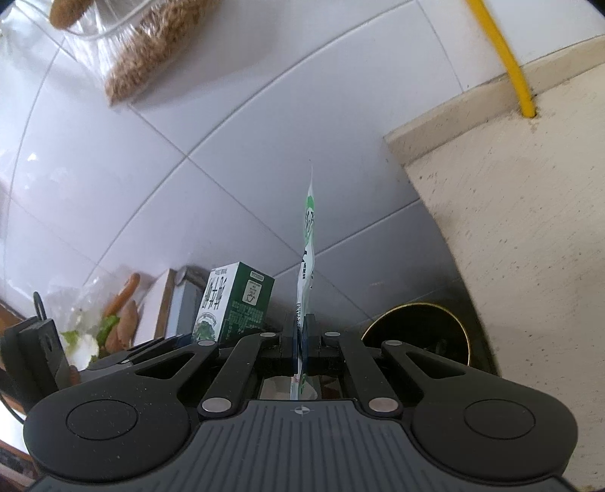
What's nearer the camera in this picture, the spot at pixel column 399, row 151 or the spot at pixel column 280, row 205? the spot at pixel column 399, row 151
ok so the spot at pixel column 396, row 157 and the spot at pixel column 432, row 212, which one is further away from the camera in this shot the spot at pixel column 396, row 157
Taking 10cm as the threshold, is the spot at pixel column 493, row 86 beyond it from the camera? yep
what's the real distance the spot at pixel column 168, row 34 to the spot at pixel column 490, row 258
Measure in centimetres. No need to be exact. ~34cm
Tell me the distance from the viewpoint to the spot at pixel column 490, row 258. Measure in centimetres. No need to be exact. ~19cm
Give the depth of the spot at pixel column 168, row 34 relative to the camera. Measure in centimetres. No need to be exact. ~17cm
